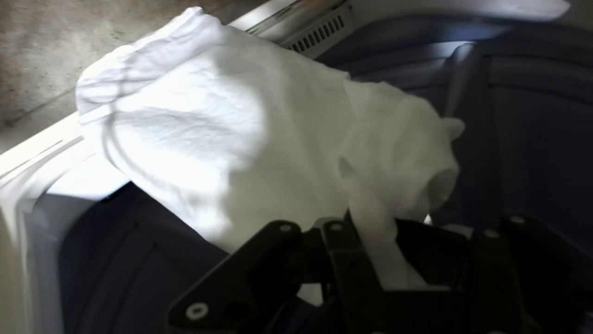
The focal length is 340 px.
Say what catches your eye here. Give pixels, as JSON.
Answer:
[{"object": "white towel", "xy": [287, 163]}]

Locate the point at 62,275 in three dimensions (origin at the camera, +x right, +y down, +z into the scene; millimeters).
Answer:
(-227, 102, 328)

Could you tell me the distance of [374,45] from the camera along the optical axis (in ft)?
1.720

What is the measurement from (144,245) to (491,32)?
0.575 m

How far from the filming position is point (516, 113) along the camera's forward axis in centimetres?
50.9

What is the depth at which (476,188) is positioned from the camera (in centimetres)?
58.1

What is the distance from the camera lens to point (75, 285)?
385mm

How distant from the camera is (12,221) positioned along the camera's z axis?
0.928 ft

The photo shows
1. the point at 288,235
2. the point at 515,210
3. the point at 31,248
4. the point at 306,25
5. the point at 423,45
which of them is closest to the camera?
the point at 288,235

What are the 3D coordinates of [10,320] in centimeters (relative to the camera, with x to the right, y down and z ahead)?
(-17.3, 9.1, 20.5)

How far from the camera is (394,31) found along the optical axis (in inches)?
19.78

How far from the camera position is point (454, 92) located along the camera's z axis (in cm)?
50.6

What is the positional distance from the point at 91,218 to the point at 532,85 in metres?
0.595

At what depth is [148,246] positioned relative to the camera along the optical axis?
1.750 ft

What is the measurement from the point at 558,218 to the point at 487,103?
22.4cm

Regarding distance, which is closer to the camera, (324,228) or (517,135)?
(324,228)

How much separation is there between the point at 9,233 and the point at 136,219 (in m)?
0.250

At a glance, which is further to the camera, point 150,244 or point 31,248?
point 150,244
